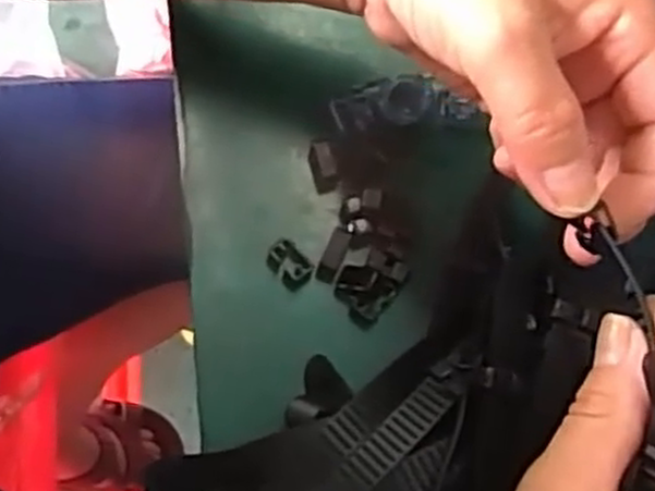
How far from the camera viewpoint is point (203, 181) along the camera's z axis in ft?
1.071

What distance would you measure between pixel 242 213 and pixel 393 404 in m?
0.092

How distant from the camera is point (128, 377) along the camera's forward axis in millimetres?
882

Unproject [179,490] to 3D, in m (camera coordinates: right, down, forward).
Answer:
(-0.052, 0.086, 0.293)

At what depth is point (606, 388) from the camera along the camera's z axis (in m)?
0.235

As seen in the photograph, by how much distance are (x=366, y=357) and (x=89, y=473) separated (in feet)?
1.756

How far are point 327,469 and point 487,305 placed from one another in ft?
0.266

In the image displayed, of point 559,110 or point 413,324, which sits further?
point 413,324

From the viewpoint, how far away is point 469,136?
339 millimetres

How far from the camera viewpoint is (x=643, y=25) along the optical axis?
0.248 m

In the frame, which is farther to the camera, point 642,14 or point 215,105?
point 215,105

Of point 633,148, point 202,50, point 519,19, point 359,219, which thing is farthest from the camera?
point 202,50

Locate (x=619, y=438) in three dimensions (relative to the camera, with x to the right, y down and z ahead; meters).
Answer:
(0.075, 0.050, 0.227)

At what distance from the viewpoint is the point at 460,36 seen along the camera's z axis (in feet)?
0.787

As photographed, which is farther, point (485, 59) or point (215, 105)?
point (215, 105)

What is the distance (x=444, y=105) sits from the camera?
33.8 centimetres

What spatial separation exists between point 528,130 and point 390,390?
0.103 metres

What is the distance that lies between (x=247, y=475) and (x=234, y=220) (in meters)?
0.094

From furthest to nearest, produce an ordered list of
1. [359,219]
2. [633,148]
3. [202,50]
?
1. [202,50]
2. [359,219]
3. [633,148]

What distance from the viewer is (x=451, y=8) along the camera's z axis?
0.241 meters

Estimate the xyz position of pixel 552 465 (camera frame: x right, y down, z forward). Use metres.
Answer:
(0.059, 0.058, 0.230)

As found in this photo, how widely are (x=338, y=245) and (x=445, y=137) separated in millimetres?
64

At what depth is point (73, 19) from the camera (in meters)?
1.142
